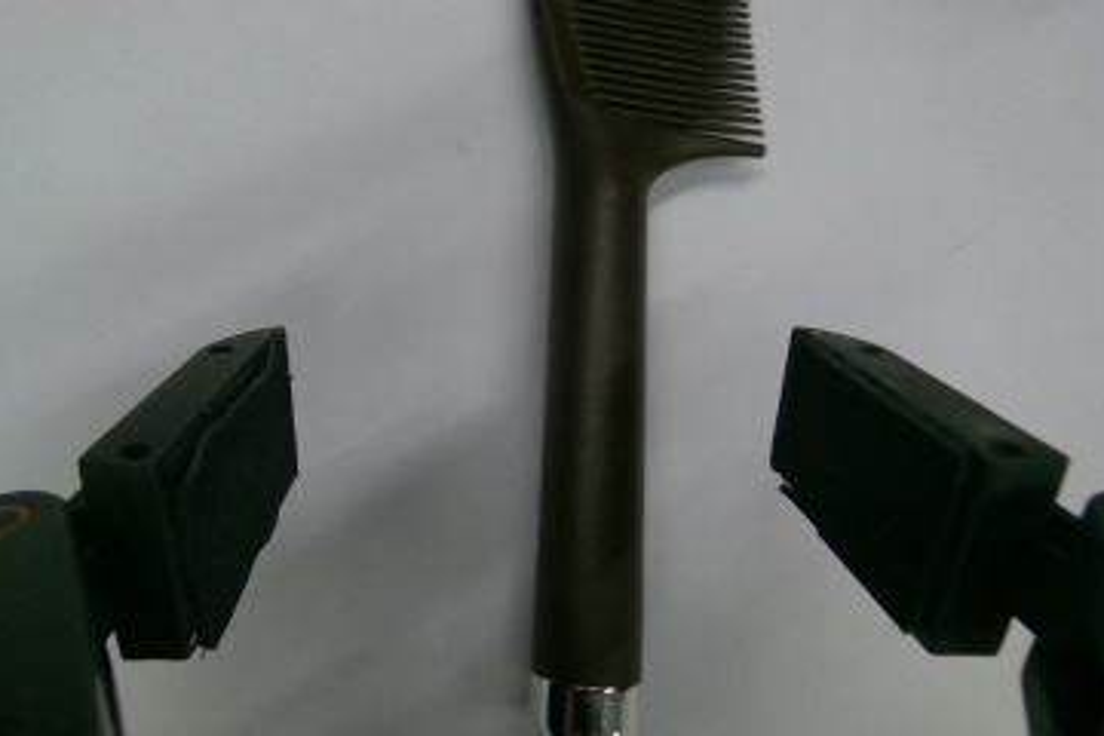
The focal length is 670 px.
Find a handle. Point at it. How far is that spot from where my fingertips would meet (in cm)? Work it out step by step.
Where the fingertips would meet: at (553, 380), depth ≈ 11.2 cm
Handle: at (590, 501), depth ≈ 11.7 cm
Forward = object depth - fingertip depth = 11.7 - 11.2 = 0.5 cm
Right of the fingertips ≈ 0.7 cm
Down from the fingertips ≈ 2.1 cm
Straight-line distance = sqrt(forward^2 + right^2 + down^2) = sqrt(0.5^2 + 0.7^2 + 2.1^2) = 2.3 cm
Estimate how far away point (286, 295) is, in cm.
13.4
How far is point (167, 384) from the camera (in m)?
0.082
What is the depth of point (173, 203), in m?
0.135
